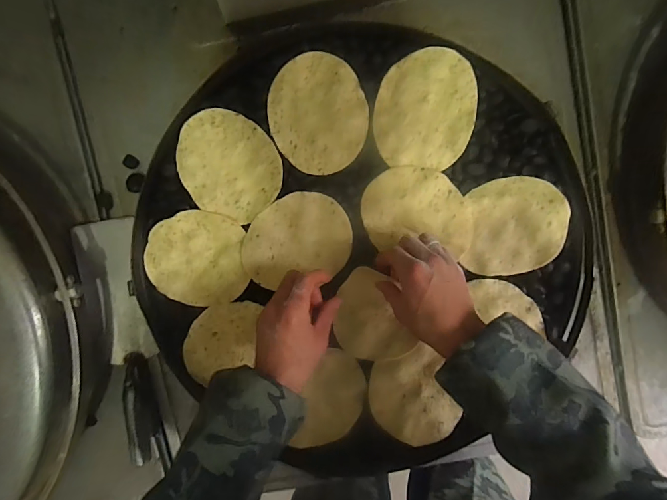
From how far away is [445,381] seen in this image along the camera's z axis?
384 mm

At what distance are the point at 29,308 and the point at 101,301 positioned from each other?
0.108 m

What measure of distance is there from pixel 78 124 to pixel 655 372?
86.4 cm

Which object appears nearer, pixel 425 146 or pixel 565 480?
pixel 565 480

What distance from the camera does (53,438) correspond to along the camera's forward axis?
1.493 feet

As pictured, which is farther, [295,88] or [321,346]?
[295,88]

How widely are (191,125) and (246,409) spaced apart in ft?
1.081

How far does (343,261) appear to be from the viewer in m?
0.484

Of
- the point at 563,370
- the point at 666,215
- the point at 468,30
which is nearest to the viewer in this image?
the point at 563,370

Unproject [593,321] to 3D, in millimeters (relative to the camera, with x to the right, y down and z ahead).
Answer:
(357, 98, 531)

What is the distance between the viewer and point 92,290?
53.0cm

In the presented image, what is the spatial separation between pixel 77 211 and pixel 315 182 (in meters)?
0.335

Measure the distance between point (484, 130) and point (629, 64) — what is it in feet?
0.719

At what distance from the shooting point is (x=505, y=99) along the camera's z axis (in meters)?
0.456

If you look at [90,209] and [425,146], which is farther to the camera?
[90,209]

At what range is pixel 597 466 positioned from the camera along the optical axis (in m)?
0.298

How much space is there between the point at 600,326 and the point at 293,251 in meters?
0.430

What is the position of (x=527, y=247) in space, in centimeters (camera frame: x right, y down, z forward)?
(23.8, -0.3, 47.4)

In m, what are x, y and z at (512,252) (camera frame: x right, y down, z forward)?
(0.221, 0.003, 0.479)

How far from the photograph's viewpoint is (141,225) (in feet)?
1.546

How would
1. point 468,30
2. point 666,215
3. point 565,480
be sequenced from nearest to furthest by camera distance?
point 565,480, point 666,215, point 468,30

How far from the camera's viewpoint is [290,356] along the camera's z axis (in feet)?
1.274

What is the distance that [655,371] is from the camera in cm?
53.6
